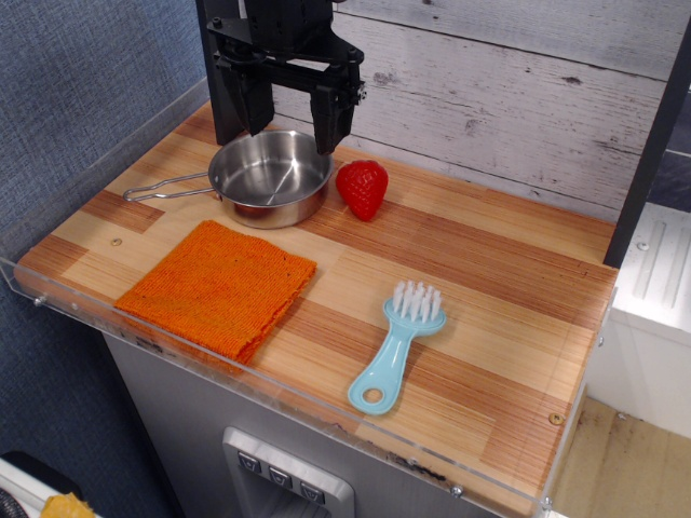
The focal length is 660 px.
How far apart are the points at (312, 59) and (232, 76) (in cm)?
5.9
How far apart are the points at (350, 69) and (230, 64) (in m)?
0.08
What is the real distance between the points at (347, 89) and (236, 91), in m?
0.07
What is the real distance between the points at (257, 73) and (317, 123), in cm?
5.0
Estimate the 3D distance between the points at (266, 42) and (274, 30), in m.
0.01
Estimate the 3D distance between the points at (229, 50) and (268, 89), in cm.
3.9
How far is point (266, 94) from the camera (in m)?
0.42
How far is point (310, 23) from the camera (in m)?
0.36
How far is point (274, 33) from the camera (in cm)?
35.5
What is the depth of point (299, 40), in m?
0.36
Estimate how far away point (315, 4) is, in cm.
36.3
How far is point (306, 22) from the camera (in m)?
0.36
